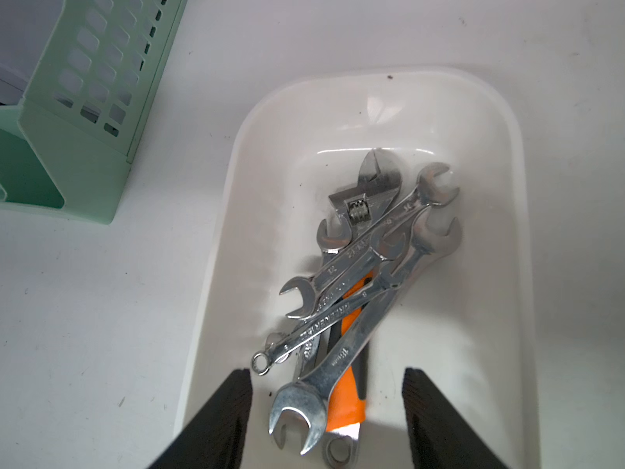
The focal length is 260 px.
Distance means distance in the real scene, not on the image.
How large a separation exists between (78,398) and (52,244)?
148 millimetres

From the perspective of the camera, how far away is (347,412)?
0.547 feet

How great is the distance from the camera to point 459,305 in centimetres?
16.9

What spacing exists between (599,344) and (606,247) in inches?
2.20

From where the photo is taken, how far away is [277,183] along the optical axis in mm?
218

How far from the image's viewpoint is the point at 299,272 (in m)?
0.208

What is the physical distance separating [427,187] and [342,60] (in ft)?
0.474

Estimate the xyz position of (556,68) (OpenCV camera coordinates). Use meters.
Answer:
(0.189, -0.120, 0.194)

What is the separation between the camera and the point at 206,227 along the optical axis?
0.785 ft

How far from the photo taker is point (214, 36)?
0.977 feet

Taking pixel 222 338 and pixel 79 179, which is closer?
pixel 222 338

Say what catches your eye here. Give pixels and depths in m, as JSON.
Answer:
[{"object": "orange-handled adjustable wrench", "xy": [371, 190], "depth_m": 0.198}, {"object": "white storage box", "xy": [484, 345], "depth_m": 0.159}, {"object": "large open-ended wrench", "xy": [297, 409], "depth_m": 0.165}]

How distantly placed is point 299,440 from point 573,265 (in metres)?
0.206

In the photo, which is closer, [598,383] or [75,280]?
[598,383]

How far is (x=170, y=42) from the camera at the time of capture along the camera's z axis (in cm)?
29.2

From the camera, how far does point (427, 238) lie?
0.586 feet

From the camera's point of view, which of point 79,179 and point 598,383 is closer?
point 598,383

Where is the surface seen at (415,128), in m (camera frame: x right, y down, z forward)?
(0.079, -0.075, 0.196)
